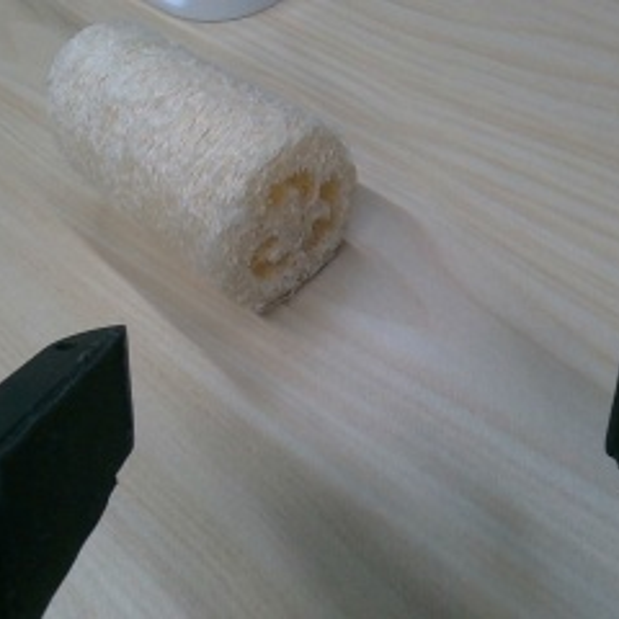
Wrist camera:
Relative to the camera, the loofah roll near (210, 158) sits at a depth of 4.8 inches.
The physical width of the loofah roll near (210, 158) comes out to 1.7 inches.
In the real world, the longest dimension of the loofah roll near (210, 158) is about 3.6 inches.
